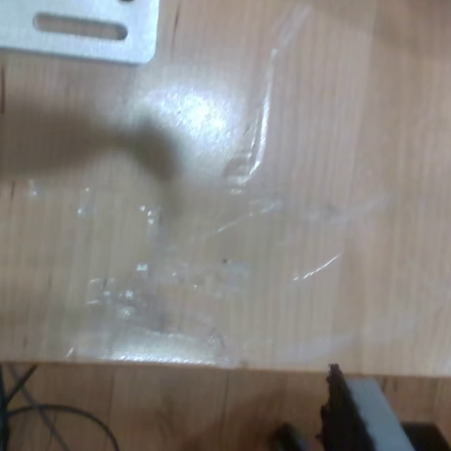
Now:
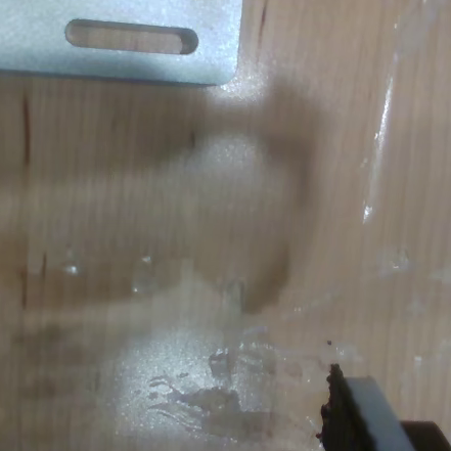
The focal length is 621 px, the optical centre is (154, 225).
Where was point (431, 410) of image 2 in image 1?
[301, 318]
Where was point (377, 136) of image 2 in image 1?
[259, 110]
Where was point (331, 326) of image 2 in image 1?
[226, 249]
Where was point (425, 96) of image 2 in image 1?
[295, 81]
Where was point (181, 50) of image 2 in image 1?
[116, 37]
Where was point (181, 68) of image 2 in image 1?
[116, 50]
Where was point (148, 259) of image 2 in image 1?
[88, 189]
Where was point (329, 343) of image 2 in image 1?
[224, 261]
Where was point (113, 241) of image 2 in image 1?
[64, 176]
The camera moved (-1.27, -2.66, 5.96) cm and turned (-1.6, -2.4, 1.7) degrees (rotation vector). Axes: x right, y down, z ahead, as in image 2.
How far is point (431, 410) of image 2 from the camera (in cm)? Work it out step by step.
Match in image 1: (301, 318)
Lens distortion: small
Without the rotation = (301, 318) rotated by (1.6, 2.4, -1.7) degrees = (331, 296)
Disparity in y = 296 - 410 = -114 px
Pixels from centre = 296 - 225 = 71 px
Depth = (focal length * move down - pixels from centre * move ahead) / disparity = (621 * (-2.66) - 71 * 5.96) / (-114) = (-1651.86 - 423.16) / (-114) = -2075.02 / (-114) = 18.2 cm
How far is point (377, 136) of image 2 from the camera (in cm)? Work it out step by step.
Match in image 1: (259, 110)
Lens distortion: small
Without the rotation = (259, 110) rotated by (1.6, 2.4, -1.7) degrees = (283, 87)
Disparity in x = 283 - 377 = -94 px
Pixels from centre = 283 - 154 = 129 px
Depth = (focal length * move right - pixels from centre * move ahead) / disparity = (621 * (-1.27) - 129 * 5.96) / (-94) = (-788.67 - 768.84) / (-94) = -1557.51 / (-94) = 16.6 cm
